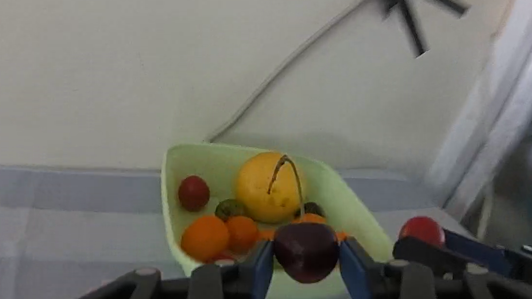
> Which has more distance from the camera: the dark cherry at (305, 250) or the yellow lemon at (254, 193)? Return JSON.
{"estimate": "yellow lemon"}
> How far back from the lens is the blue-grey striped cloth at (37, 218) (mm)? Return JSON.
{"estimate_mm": 232}
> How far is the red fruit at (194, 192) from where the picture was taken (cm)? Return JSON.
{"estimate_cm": 30.8}
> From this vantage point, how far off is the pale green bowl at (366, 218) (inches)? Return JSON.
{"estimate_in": 12.4}
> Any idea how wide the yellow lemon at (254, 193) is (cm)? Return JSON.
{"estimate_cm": 5.6}
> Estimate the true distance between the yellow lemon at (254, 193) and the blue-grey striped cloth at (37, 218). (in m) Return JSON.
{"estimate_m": 0.196}
